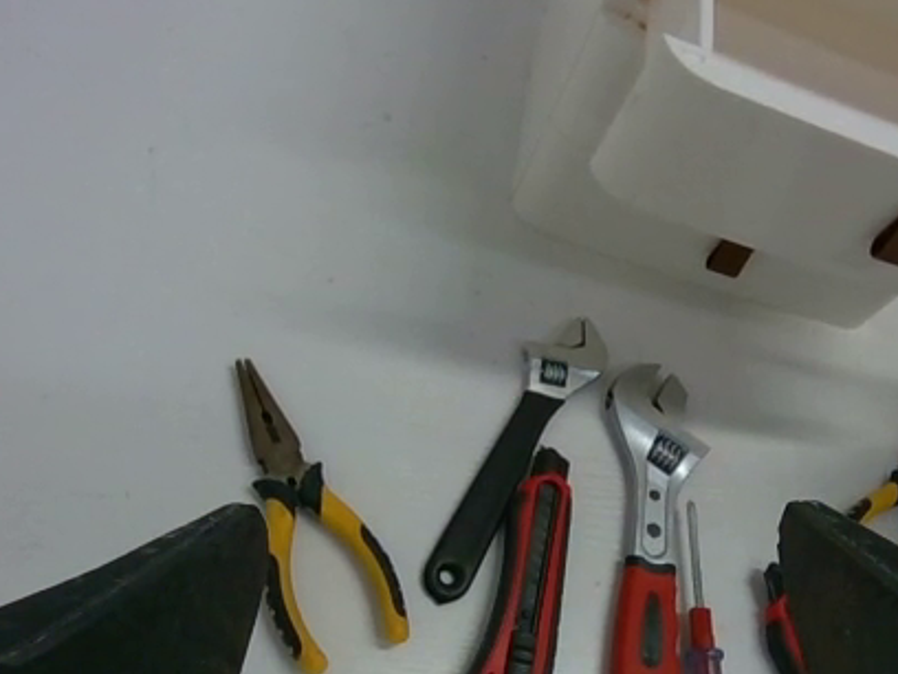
If the black-handled wrench @ <564, 364> is handed over to where the yellow pliers @ <291, 485> sits, which way does it travel in the image, left or right?
left

To keep a napkin apart from the yellow pliers @ <291, 485>, which side of the photo, left or right, should it be placed on?
right

